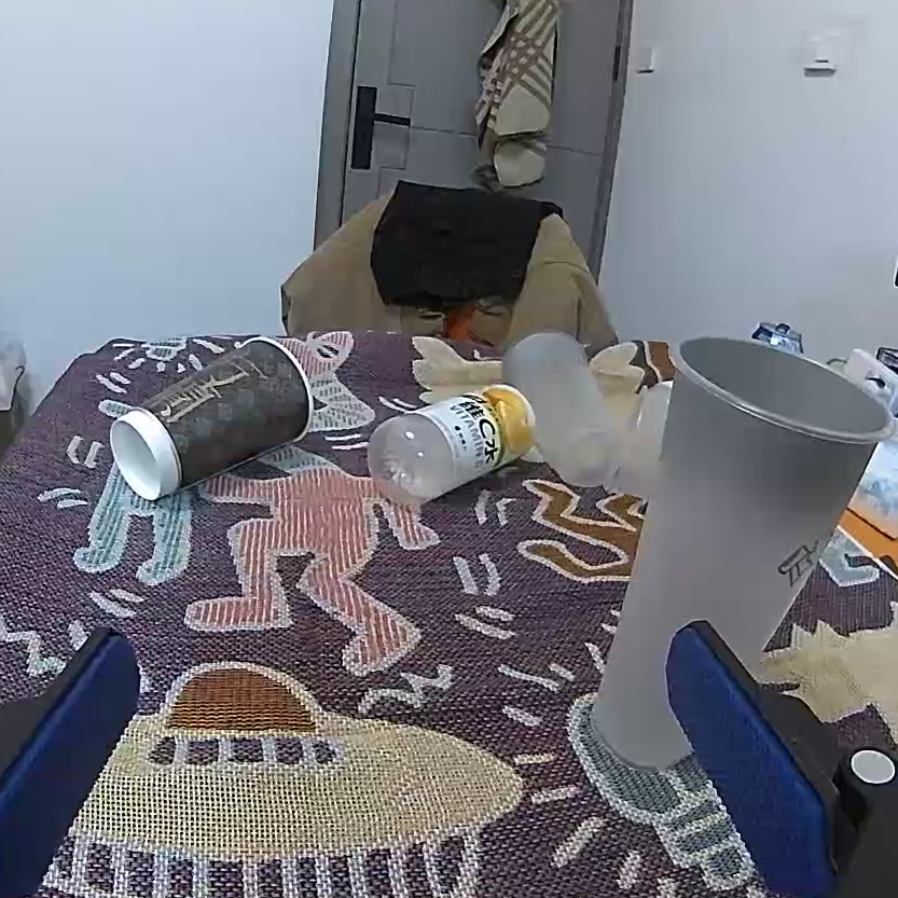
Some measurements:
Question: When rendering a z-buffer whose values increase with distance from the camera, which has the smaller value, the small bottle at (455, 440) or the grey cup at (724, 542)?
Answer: the grey cup

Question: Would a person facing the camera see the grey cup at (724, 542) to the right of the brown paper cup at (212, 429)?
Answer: no

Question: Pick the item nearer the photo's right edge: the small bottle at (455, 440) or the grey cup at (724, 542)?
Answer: the grey cup

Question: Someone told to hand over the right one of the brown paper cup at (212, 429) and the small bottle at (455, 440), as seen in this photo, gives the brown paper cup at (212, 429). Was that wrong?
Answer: yes

